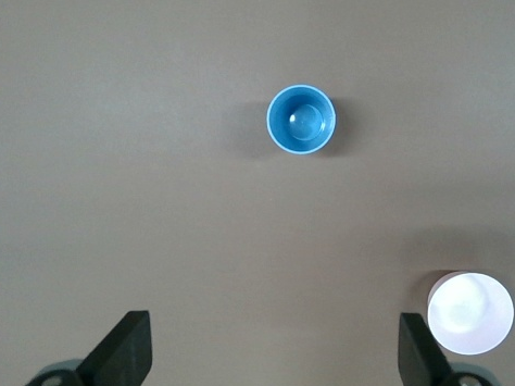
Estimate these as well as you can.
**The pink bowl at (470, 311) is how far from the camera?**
about 0.606 m

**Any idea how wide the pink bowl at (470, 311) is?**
about 0.118 m

